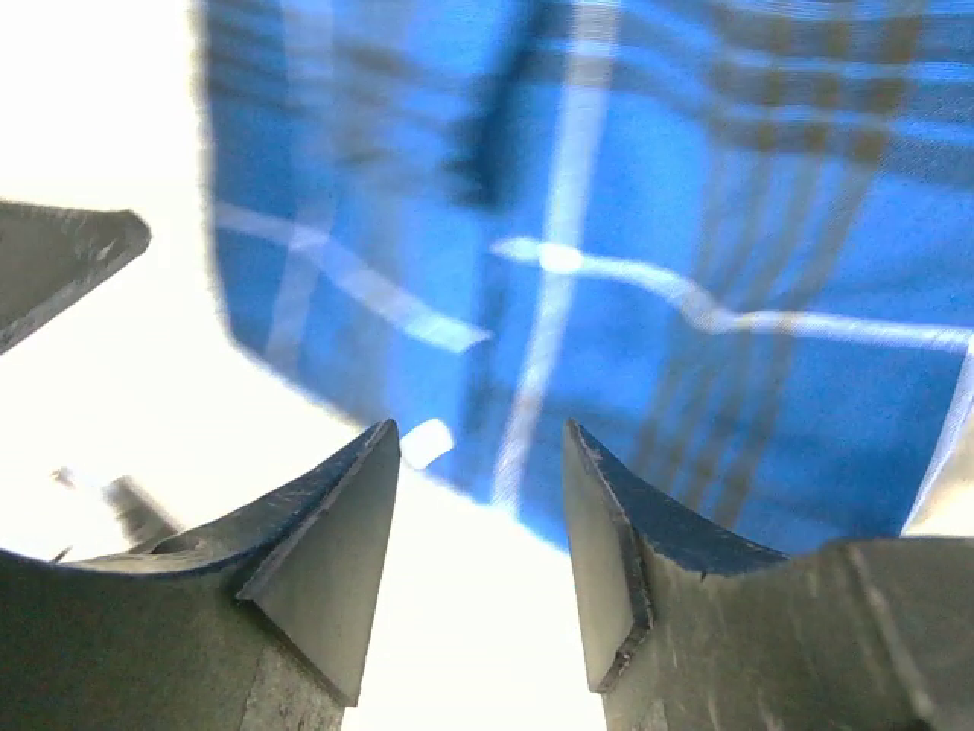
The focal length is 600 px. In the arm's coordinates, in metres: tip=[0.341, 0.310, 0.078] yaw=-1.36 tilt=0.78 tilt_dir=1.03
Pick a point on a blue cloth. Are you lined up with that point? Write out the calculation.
Blue cloth: at (671, 224)
Spot straight below the gripper: (584, 369)
Gap right in the picture ≈ 0.025 m
Gap up in the picture ≈ 0.048 m
Picture right, in the arm's axes = (cos(yaw), sin(yaw)) = (cos(-1.36), sin(-1.36)) = (0.209, -0.978)
Picture up, in the arm's axes = (-sin(yaw), cos(yaw)) = (0.978, 0.209)
Move = gap right · picture right + gap up · picture up = 0.025 · (0.209, -0.978) + 0.048 · (0.978, 0.209) = (0.052, -0.014) m
New position = tip + move = (0.341, 0.310) + (0.052, -0.014) = (0.393, 0.296) m
Distance to move = √(0.052² + (-0.014)²) = 0.054 m
Lined up (within 0.02 m)? 0.054 ≥ 0.02, so no
